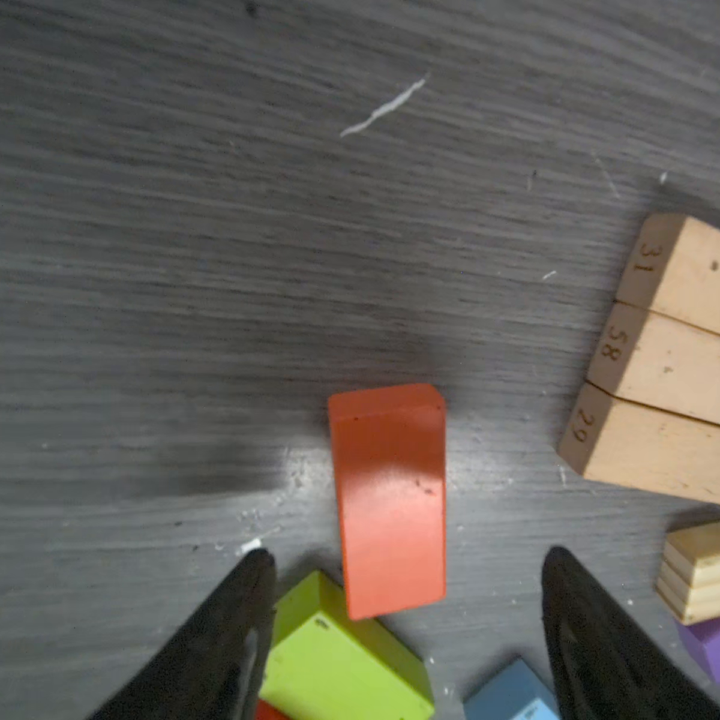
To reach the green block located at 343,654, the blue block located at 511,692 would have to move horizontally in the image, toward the left.
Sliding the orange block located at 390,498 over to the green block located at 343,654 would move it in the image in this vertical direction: down.
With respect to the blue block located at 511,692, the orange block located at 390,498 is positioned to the left in the frame.
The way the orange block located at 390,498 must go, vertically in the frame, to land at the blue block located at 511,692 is down.
